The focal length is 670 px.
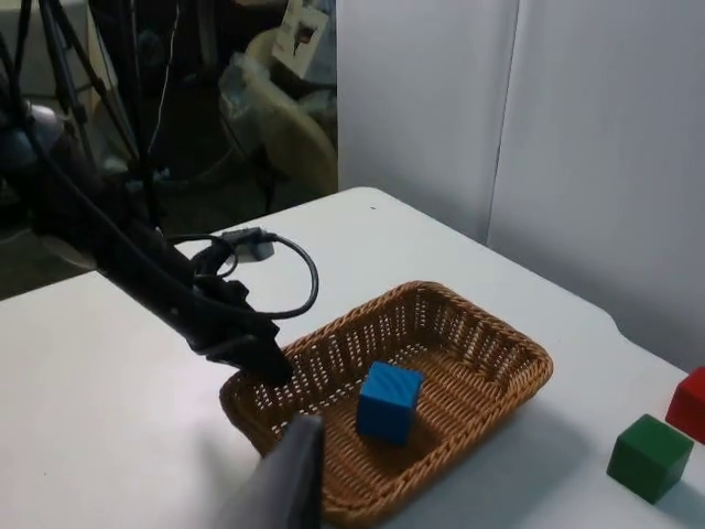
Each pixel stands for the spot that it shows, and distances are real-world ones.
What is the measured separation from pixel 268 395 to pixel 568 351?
36.3 centimetres

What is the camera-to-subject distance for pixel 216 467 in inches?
24.85

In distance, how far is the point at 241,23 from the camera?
2820 millimetres

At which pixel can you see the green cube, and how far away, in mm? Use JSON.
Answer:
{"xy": [647, 455], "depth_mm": 595}

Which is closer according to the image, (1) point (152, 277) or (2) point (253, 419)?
(1) point (152, 277)

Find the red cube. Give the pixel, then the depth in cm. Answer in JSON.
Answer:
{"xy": [690, 406], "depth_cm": 67.3}

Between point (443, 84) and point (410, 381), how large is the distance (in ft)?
1.830

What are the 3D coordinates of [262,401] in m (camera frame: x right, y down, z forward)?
(-0.087, 0.115, 0.657)

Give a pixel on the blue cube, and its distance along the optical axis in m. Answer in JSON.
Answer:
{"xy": [388, 401], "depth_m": 0.619}

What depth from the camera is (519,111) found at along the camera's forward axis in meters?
0.928

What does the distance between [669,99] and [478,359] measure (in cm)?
35.8

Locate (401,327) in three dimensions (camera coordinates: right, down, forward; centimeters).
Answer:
(5.8, 5.1, 77.1)

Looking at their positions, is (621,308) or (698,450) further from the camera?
(621,308)

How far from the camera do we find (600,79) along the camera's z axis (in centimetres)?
81.1

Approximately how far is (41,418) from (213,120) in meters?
2.474

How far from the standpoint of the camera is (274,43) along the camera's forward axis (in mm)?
2100

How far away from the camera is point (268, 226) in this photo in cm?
103.4

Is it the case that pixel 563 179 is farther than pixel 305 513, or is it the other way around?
pixel 563 179

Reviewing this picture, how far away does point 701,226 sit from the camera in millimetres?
772

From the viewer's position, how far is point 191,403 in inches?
27.64
